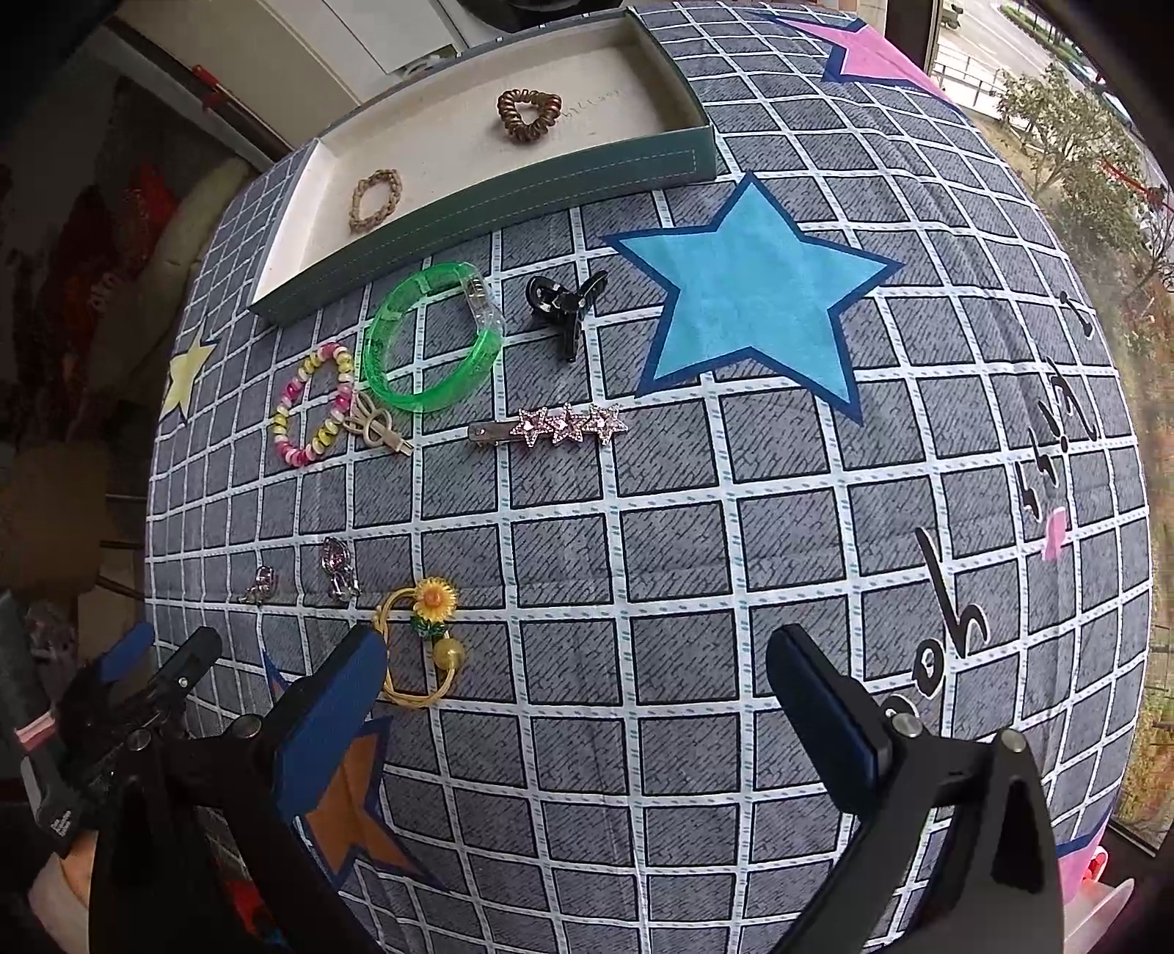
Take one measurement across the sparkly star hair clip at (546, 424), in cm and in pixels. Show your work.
True size ≈ 6.3 cm
Opposite edges: (467, 429), (623, 421)
Size in pixels = √((623 - 467)² + (429 - 421)²) = 156 px
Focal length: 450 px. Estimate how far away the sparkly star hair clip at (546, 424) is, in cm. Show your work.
Depth = focal length × true size / size in pixels = 450 × 6.3 / 156 = 18.2 cm
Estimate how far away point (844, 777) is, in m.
0.062
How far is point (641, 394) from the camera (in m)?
0.171
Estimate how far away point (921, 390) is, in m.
0.138
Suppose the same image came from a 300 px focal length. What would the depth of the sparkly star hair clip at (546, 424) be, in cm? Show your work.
Depth = focal length × true size / size in pixels = 300 × 6.3 / 156 = 12.1 cm
